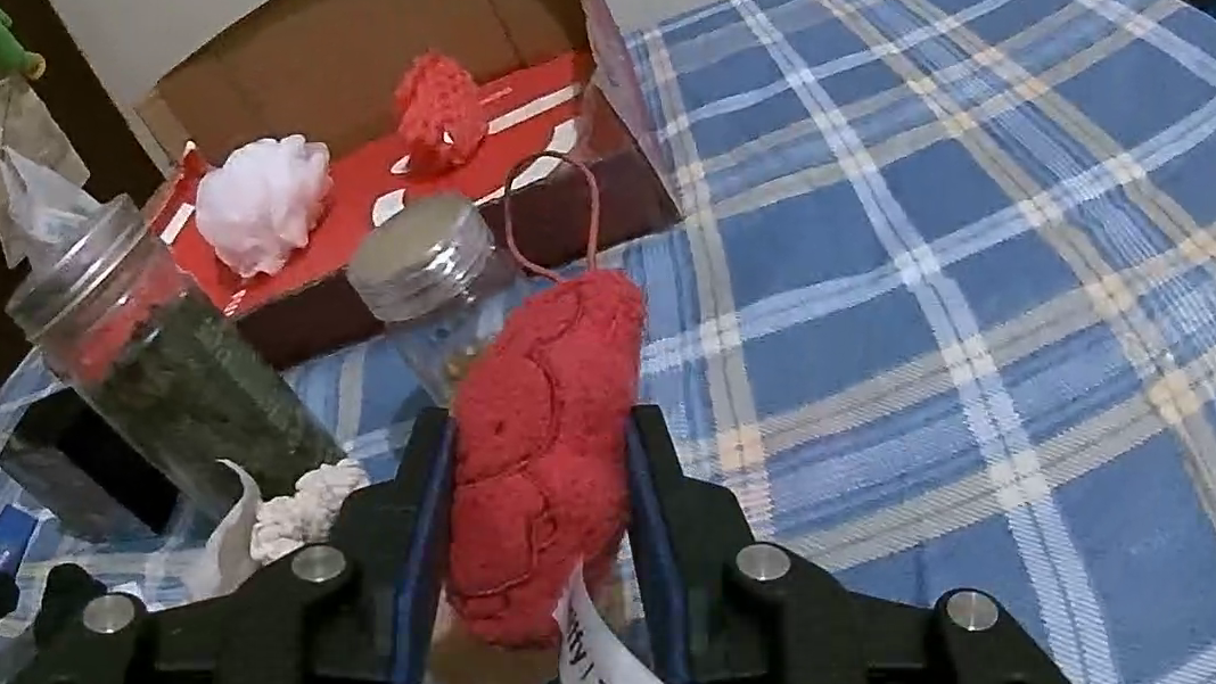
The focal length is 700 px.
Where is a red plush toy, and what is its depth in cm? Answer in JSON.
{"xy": [441, 126], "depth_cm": 40.9}
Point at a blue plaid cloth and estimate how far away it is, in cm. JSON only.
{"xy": [1036, 290], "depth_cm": 16.0}
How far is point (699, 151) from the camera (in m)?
0.310
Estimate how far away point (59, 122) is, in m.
1.306
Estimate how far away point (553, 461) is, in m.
0.113
